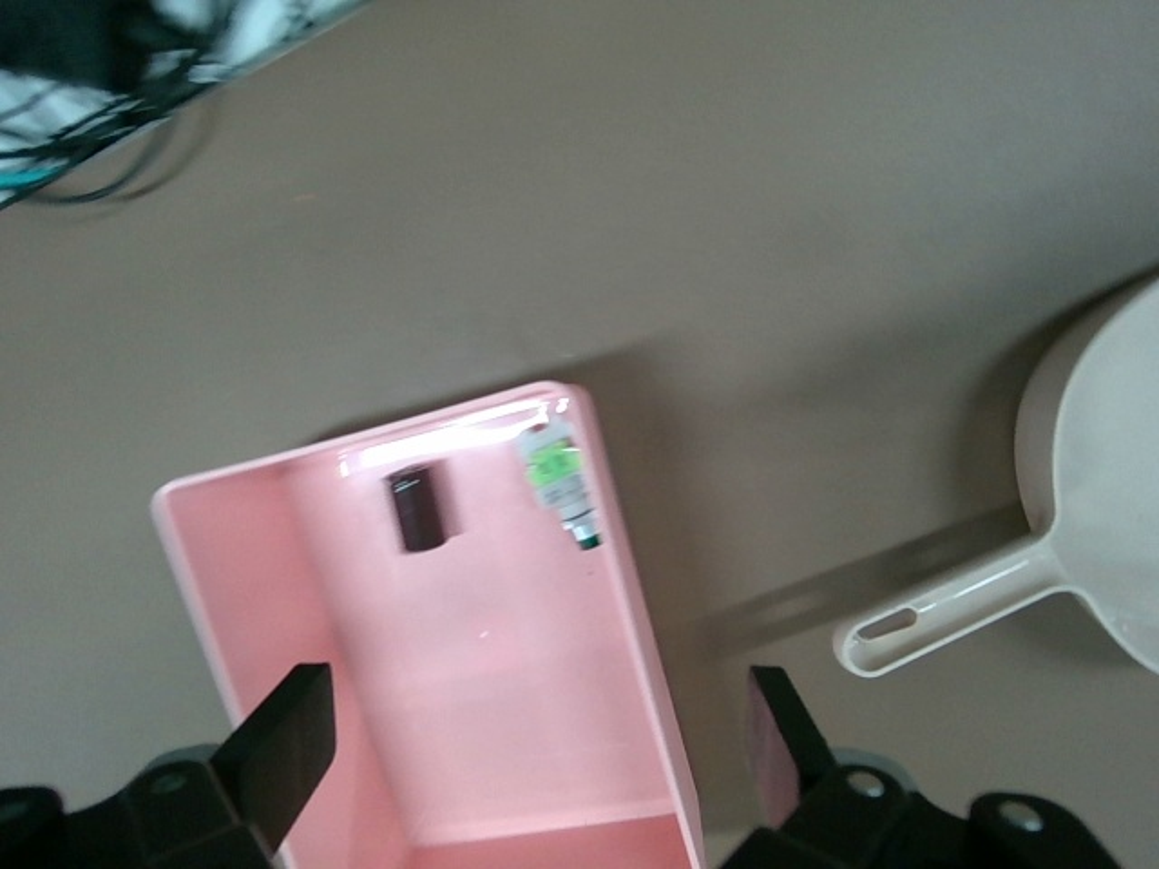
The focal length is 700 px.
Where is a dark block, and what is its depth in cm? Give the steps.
Location: (415, 509)
Endpoints: (408, 468), (428, 549)
Apparent size = sqrt((428 - 408)^2 + (549 - 468)^2) = 83 px
Physical size ≈ 5.4 cm
Depth = focal length * physical size / apparent size = 700 * 5.4 / 83 = 45.5 cm
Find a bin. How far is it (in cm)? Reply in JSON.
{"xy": [252, 578], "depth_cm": 43.4}
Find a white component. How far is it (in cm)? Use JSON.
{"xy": [560, 480], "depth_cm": 41.9}
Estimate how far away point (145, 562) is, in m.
0.504
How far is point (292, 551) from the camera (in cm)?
47.3
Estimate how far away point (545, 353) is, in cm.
43.5
